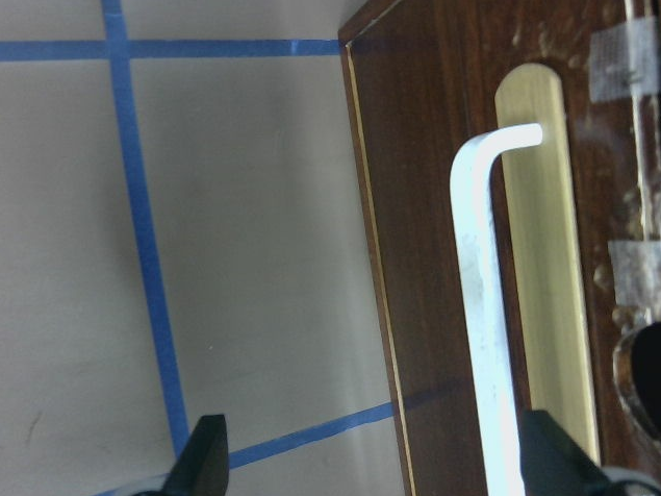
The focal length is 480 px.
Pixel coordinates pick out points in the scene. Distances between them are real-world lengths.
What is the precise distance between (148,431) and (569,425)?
217mm

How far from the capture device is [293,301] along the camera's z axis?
0.301m

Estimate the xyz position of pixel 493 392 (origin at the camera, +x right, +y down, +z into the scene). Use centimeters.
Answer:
(5.7, 5.0, 16.7)

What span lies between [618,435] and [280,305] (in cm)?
19.0

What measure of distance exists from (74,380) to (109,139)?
0.429 feet

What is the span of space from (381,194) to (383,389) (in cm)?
13.3

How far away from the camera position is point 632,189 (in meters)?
0.142

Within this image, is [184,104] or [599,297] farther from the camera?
[184,104]

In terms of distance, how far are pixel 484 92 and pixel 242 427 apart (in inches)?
9.00

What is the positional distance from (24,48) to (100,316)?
14.2 centimetres

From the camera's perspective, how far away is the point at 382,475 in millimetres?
329

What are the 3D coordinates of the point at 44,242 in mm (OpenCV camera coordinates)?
(-148, -3, 250)

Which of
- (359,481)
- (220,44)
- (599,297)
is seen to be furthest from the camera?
(359,481)

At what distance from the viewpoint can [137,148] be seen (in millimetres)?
266

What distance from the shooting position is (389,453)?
33.1 centimetres

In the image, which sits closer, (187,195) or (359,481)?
(187,195)

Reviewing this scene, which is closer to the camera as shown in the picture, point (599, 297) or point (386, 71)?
point (599, 297)

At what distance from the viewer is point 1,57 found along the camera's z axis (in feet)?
0.791

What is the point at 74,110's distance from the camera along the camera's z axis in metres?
0.254

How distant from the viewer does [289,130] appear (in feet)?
0.976

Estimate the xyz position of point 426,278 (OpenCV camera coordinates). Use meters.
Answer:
(0.052, 0.017, 0.262)

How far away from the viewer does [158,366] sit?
0.896 feet

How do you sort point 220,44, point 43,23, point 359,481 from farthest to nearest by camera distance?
point 359,481, point 220,44, point 43,23
